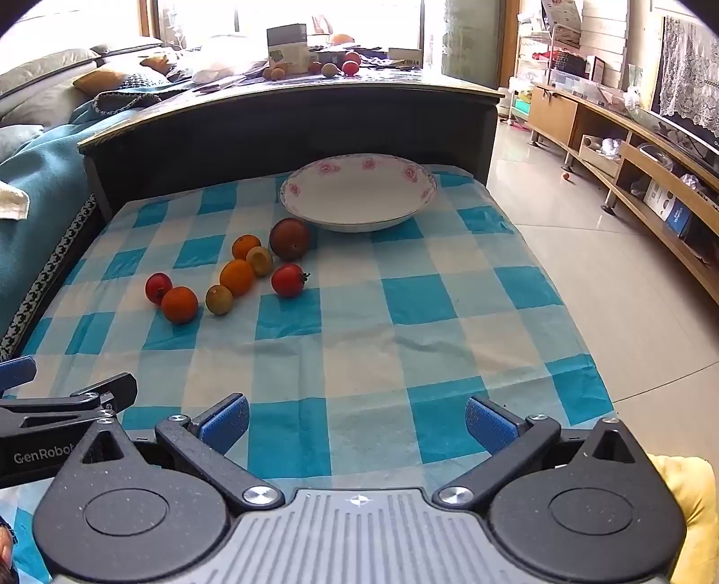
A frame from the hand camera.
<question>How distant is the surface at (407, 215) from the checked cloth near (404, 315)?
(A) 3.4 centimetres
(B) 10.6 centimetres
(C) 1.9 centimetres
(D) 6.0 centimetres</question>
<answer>B</answer>
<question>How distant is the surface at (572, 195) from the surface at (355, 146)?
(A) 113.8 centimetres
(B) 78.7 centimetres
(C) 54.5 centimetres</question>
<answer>A</answer>
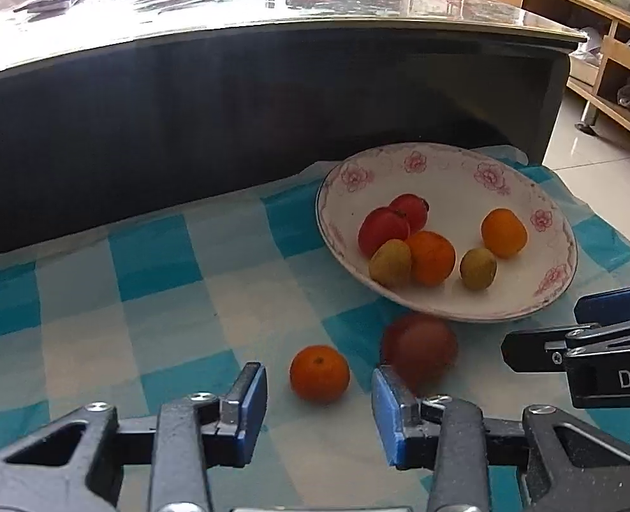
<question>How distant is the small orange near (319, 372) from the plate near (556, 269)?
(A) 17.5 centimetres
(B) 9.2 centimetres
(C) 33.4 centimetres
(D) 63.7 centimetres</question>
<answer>A</answer>
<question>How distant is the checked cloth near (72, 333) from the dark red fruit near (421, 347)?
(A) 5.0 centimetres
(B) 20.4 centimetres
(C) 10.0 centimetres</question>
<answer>B</answer>
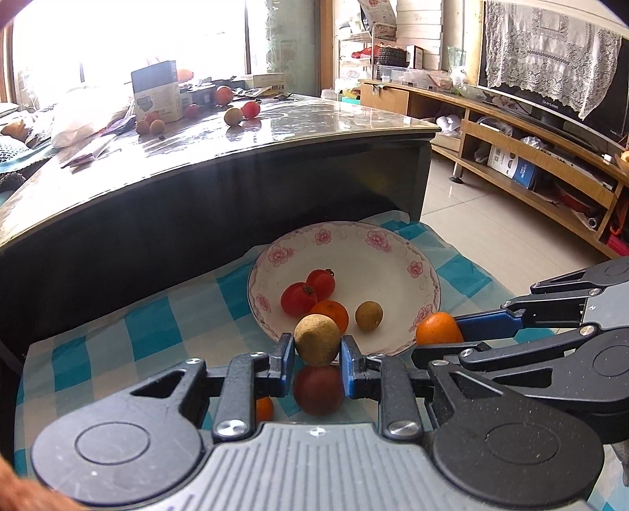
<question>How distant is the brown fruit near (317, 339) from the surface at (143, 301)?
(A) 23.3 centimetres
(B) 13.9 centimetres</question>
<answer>A</answer>
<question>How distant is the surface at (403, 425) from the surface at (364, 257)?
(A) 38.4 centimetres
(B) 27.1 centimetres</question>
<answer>B</answer>
